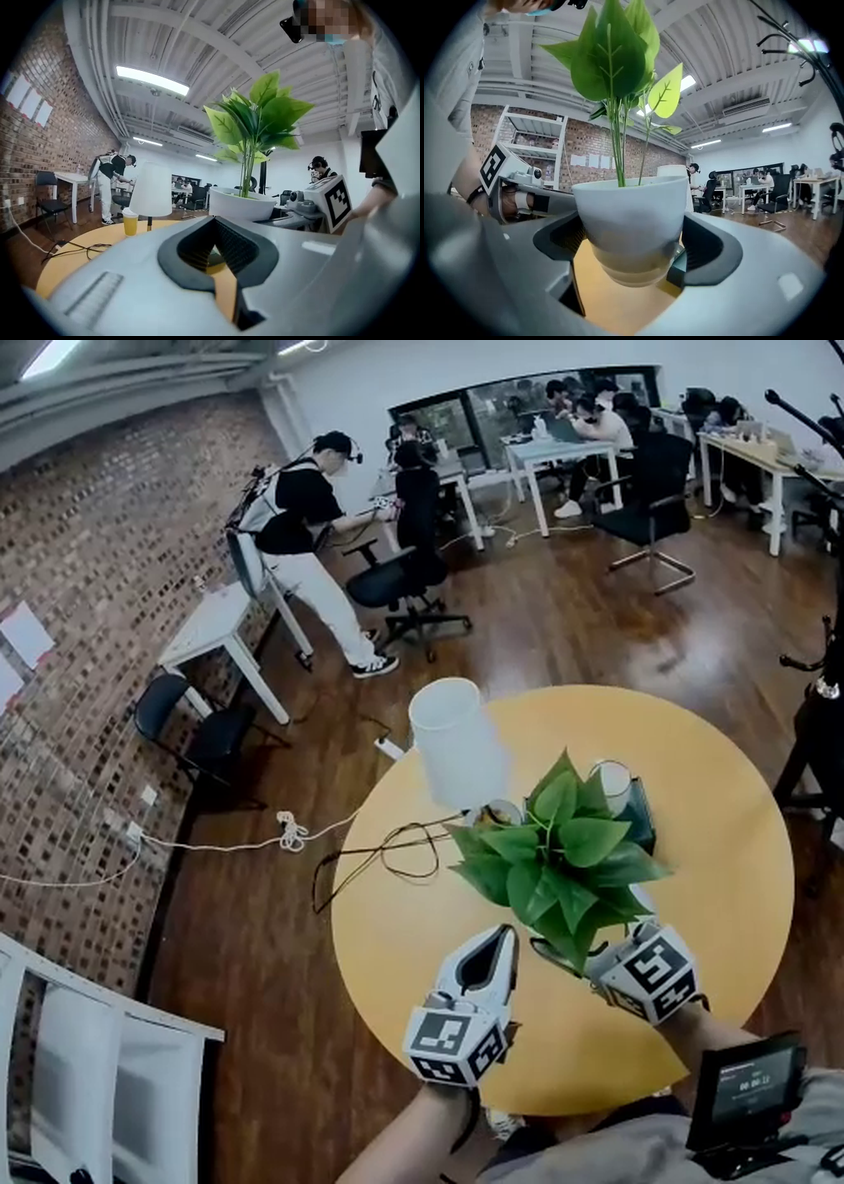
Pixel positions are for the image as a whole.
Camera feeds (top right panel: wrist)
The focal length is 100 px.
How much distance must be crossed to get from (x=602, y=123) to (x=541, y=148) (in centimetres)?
160.0

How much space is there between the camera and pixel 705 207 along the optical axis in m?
1.67

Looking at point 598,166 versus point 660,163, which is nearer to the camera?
point 598,166

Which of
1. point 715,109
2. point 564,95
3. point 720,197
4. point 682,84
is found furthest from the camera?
point 720,197

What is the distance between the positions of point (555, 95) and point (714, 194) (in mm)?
5696

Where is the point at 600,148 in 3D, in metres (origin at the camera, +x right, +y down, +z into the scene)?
(-0.753, -0.387, 2.264)

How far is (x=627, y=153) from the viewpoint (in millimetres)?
2758

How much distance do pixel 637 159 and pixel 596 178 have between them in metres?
1.36

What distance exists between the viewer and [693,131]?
10.420 feet

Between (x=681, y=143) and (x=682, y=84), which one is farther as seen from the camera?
(x=681, y=143)

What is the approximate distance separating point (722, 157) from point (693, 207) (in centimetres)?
378.1

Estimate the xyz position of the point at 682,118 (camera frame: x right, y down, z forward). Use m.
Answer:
(1.591, -1.508, 2.861)

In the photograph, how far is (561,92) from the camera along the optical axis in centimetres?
141.7

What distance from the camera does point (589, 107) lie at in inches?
73.94

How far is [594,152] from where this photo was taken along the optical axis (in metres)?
2.16

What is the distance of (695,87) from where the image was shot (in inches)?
65.12

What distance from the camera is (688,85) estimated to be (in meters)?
1.11
